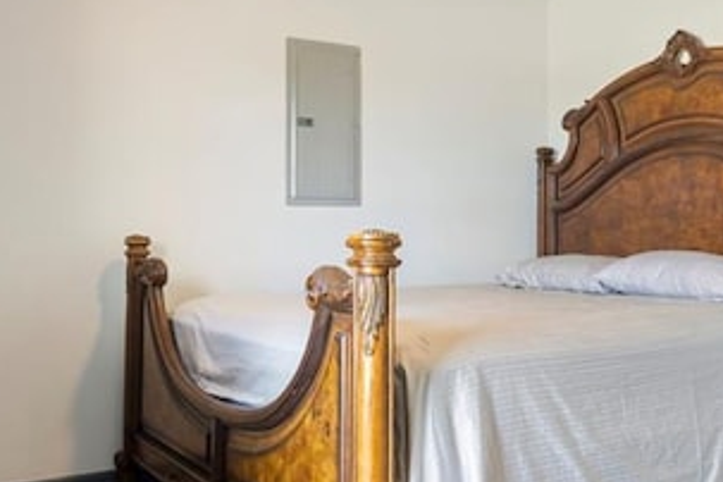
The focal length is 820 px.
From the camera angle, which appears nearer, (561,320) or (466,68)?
(561,320)

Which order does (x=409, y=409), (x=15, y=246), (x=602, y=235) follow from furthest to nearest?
(x=602, y=235) → (x=15, y=246) → (x=409, y=409)

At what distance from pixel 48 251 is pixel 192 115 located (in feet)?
2.65

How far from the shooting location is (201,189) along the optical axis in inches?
149

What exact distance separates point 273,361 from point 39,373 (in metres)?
1.51

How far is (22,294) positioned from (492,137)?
243 cm

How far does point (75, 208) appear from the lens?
11.7 ft

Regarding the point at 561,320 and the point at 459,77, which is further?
the point at 459,77

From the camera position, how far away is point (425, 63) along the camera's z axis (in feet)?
14.2

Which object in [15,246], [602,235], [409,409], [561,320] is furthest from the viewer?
[602,235]

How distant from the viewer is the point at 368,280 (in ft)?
5.96

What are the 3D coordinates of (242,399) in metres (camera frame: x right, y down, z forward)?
(-0.35, 0.48, 2.64)

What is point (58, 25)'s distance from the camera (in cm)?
354

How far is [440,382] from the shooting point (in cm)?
184

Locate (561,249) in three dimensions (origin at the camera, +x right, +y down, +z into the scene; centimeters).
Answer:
(112, 5, 447)

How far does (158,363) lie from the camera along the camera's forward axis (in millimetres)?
3221

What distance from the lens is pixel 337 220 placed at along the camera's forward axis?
160 inches

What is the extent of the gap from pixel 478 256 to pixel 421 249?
38cm

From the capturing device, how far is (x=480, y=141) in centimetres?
449

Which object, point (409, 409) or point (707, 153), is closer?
point (409, 409)

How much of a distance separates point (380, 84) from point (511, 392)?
8.38 feet

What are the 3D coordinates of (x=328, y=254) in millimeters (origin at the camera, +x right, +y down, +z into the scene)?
(-145, 59, 4032)

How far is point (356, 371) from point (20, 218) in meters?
2.14
